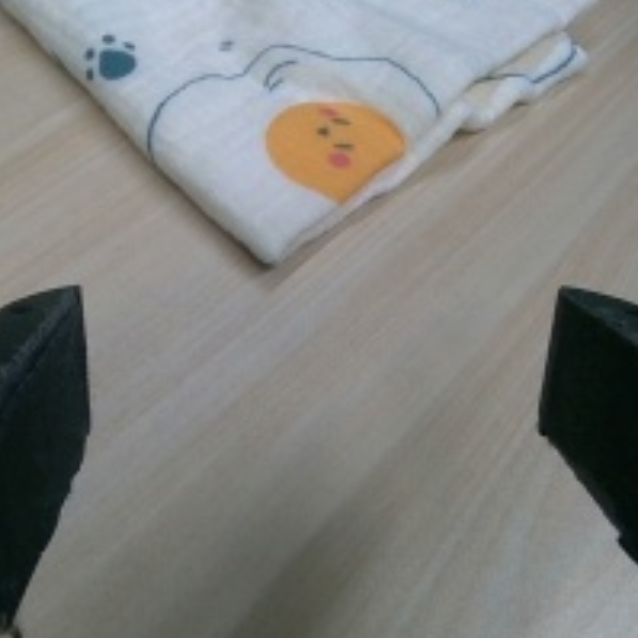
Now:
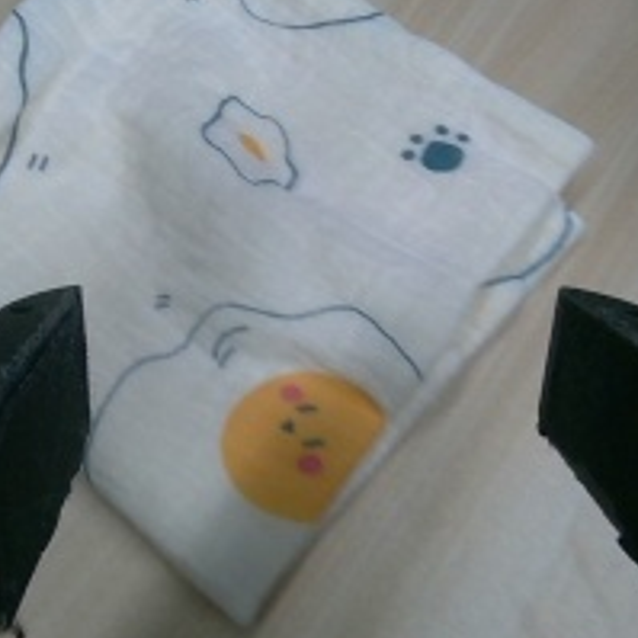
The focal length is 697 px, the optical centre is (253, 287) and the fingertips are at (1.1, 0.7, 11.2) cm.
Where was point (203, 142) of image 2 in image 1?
out of view
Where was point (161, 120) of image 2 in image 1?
out of view
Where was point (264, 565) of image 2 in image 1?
[295, 216]
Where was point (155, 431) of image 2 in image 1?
[212, 120]
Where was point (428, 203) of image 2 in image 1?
[454, 13]
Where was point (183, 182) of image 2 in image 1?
out of view
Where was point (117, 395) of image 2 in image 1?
[183, 92]
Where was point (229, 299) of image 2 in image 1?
[283, 42]
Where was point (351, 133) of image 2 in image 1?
out of view
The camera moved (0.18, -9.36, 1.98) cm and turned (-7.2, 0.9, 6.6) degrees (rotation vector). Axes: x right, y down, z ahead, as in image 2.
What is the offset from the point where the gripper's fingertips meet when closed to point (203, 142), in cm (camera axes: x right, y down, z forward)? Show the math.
In image 1: out of view, so can't triangulate
Estimated depth ≈ 17.9 cm
Right of the camera = (x − centre x) × depth / focal length = (203 − 253) × 17.9 / 697 = -1.3 cm
Down from the camera = (y − centre y) × depth / focal length = (142 − 287) × 17.9 / 697 = -3.7 cm
From the fingertips = (right, down, depth) − fingertips = (-1.3, -3.7, 17.9) − (1.1, 0.7, 11.2) = (-2.4, -4.4, 6.7) cm
Between the fingers? no
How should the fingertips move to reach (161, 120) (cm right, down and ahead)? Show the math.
In image 1: out of view, so can't triangulate
Estimated depth ≈ 18.3 cm
Right of the camera = (x − centre x) × depth / focal length = (161 − 253) × 18.3 / 697 = -2.4 cm
Down from the camera = (y − centre y) × depth / focal length = (120 − 287) × 18.3 / 697 = -4.4 cm
From the fingertips = (right, down, depth) − fingertips = (-2.4, -4.4, 18.3) − (1.1, 0.7, 11.2) = (-3.5, -5.1, 7.1) cm
Between the fingers? no
